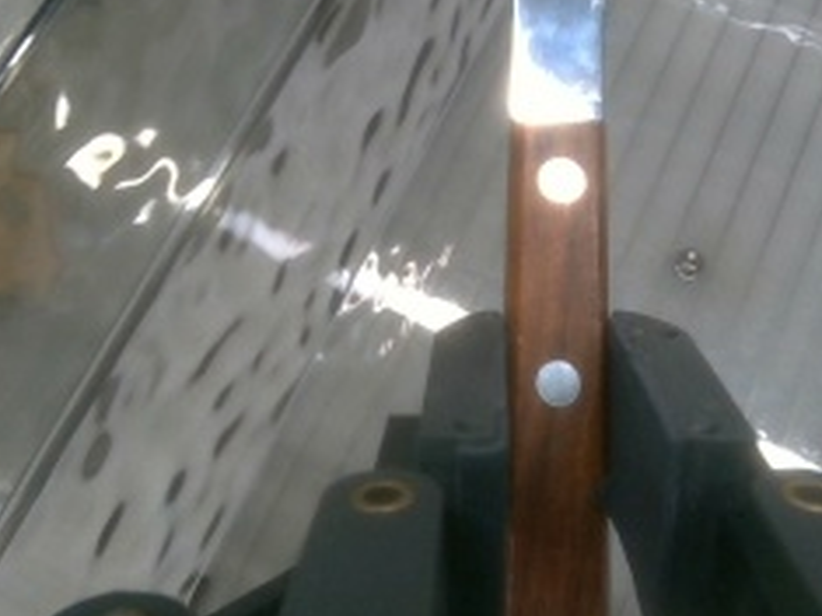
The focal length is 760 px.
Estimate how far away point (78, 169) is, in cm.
14.8
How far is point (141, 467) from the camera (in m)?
0.130
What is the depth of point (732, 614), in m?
0.072
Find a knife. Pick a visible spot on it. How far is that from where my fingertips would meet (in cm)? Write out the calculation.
Where the fingertips would meet: at (548, 381), depth ~ 11.2 cm
Knife: at (554, 232), depth ~ 8.8 cm
Forward = object depth - fingertip depth = 8.8 - 11.2 = -2.4 cm
Right of the fingertips ~ -0.1 cm
Down from the fingertips ~ -1.9 cm
Total distance = sqrt(forward**2 + right**2 + down**2) = sqrt((-2.4)**2 + (-0.1)**2 + (-1.9)**2) = 3.1 cm
